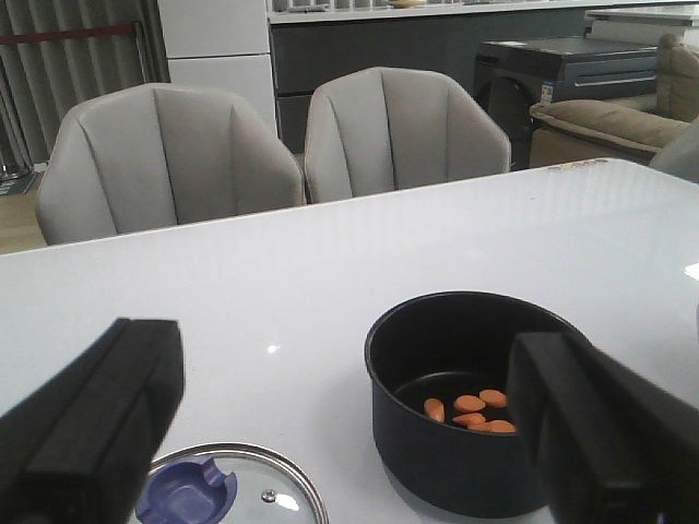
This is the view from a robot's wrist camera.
Which sits further from the lens, the surface at [372, 228] or the surface at [78, 380]? Reply in plain English.
The surface at [372, 228].
Determine whether the surface at [449, 320] is positioned at a distance of less than 61 cm from the camera. (Y/N)
Y
How far do you reckon the surface at [78, 380] is from the surface at [310, 491]? Reply in plain English.
roughly 35.0 cm
Check the photo: how much farther is the surface at [33, 360] than the surface at [310, 491]? Reply in plain English.
Just about 15.3 cm.
I'd like the distance from the camera to the surface at [260, 147]. Reply in plain English.
That's 104.3 cm.
What's the z-distance of the surface at [540, 233] from the camera? Reply in plain English.
77.9 cm from the camera.
Between the surface at [260, 147] and the surface at [33, 360], what's the distance? Reply in plain English.
Approximately 59.5 cm.
How far does the surface at [540, 233] sit from the surface at [449, 320]? Reply in plain English.
roughly 35.5 cm
